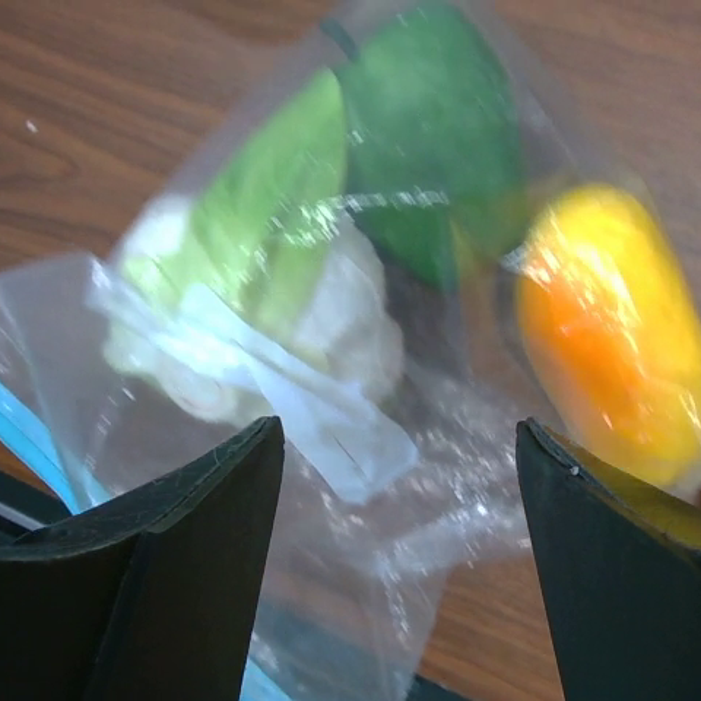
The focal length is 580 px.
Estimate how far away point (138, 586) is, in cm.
7.0
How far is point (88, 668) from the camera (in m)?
0.063
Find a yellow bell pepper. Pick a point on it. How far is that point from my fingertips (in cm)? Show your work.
Where the fingertips would meet: pixel (396, 429), depth ~ 14.9 cm
Yellow bell pepper: pixel (615, 339), depth ~ 18.7 cm
Ahead = object depth - fingertip depth = 18.7 - 14.9 = 3.8 cm
Right of the fingertips ~ 7.1 cm
Down from the fingertips ~ -2.4 cm
Straight-line distance = sqrt(ahead**2 + right**2 + down**2) = sqrt(3.8**2 + 7.1**2 + (-2.4)**2) = 8.4 cm
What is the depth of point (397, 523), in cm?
28.2
